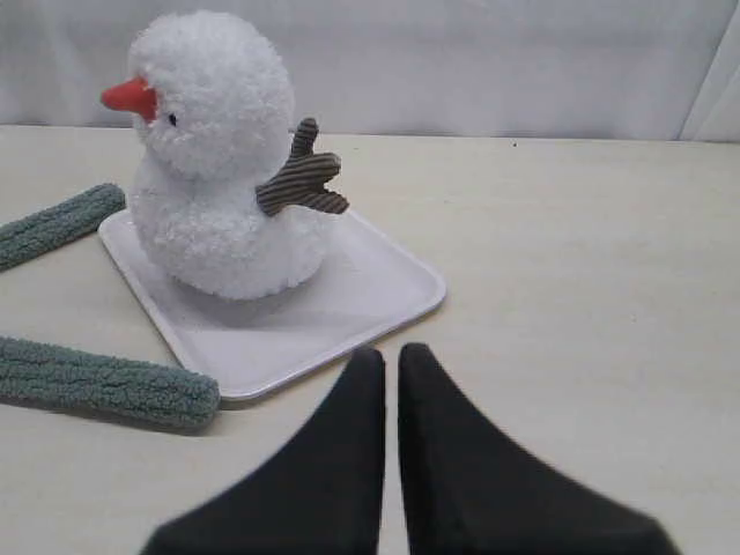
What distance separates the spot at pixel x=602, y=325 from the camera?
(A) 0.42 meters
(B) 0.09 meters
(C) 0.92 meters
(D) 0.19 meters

A

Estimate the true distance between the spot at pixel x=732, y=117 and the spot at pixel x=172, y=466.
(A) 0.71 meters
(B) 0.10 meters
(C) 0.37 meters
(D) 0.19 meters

A

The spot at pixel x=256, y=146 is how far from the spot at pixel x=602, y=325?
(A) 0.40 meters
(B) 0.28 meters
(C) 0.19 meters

B

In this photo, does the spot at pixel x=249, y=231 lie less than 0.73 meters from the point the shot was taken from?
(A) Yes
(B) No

A

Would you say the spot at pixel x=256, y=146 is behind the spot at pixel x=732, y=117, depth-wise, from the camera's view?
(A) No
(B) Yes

A

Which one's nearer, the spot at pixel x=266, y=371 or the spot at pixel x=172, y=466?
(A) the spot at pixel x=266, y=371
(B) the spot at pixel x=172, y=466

B

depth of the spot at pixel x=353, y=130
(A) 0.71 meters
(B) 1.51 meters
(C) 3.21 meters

A

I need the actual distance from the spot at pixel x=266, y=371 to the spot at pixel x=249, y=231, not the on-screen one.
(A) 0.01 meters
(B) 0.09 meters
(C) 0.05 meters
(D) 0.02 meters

B

